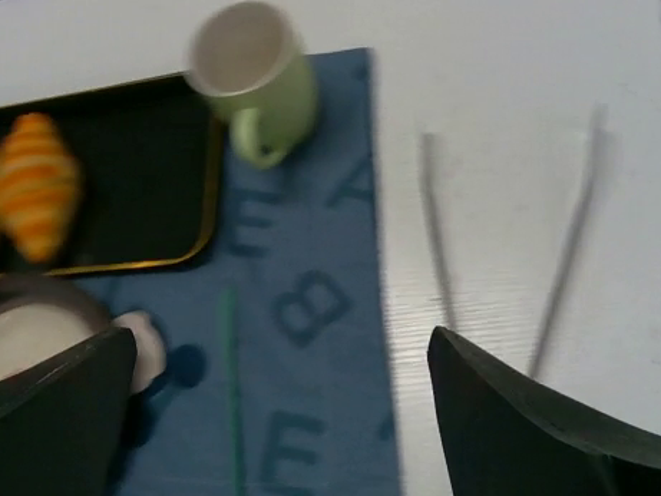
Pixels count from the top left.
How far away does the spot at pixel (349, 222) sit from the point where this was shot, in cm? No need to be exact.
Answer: 44 centimetres or so.
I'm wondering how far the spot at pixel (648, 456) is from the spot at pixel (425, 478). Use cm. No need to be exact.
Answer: They're about 33 centimetres apart.
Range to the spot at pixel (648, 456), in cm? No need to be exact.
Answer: Roughly 7 centimetres.
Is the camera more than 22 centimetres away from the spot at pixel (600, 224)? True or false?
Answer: True.
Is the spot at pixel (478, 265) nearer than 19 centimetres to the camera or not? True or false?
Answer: False.
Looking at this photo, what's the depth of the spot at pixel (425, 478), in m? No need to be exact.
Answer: Its depth is about 0.37 metres.
